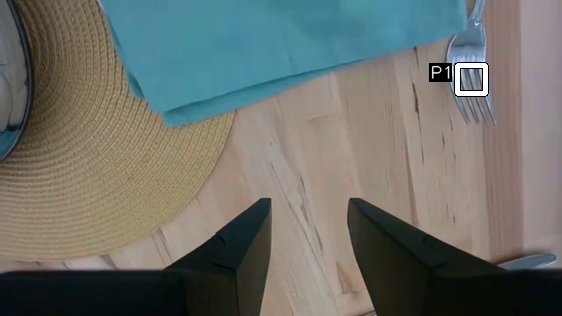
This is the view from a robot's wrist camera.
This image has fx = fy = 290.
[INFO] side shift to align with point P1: 12.7 cm right
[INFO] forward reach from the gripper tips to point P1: 11.7 cm
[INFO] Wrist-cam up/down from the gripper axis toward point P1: up
